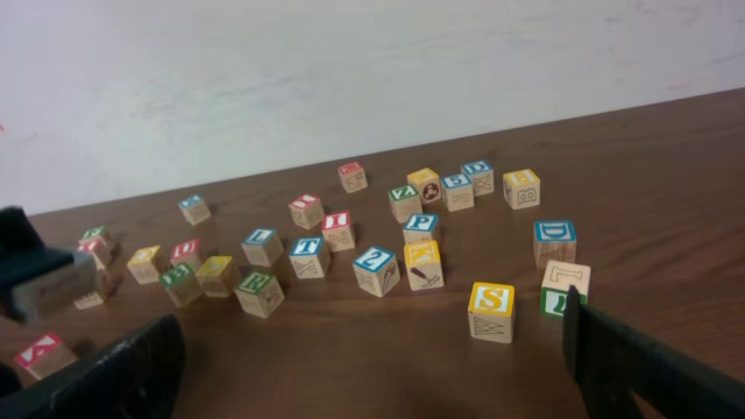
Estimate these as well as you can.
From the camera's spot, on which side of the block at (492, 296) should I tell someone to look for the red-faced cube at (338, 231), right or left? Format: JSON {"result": "left"}
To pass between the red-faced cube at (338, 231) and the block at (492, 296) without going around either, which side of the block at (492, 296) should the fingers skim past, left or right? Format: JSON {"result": "left"}
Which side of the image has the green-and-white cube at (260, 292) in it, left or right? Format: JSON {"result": "left"}
